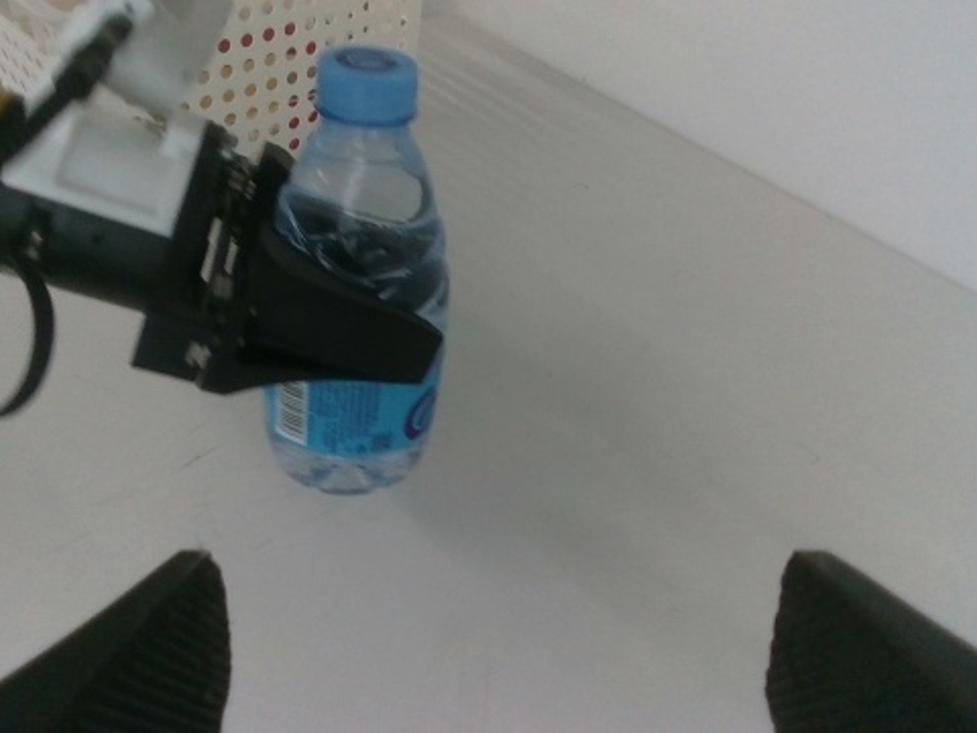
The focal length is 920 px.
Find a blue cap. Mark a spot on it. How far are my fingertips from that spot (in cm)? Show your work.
Where the fingertips would meet: at (509, 609), depth ≈ 11.9 cm
Blue cap: at (365, 72), depth ≈ 27.8 cm
Forward = object depth − fingertip depth = 27.8 − 11.9 = 15.9 cm
Right of the fingertips ≈ -3.4 cm
Down from the fingertips ≈ -11.9 cm
Straight-line distance = √(forward² + right² + down²) = √(15.9² + (-3.4)² + (-11.9)²) = 20.1 cm
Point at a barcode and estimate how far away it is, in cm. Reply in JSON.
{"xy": [298, 410], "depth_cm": 33.3}
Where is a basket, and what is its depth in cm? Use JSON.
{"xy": [251, 94], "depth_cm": 57.8}
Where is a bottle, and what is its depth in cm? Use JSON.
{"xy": [357, 202], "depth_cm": 28.5}
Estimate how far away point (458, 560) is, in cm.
41.6
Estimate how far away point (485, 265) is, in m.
0.574
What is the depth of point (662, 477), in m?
0.460
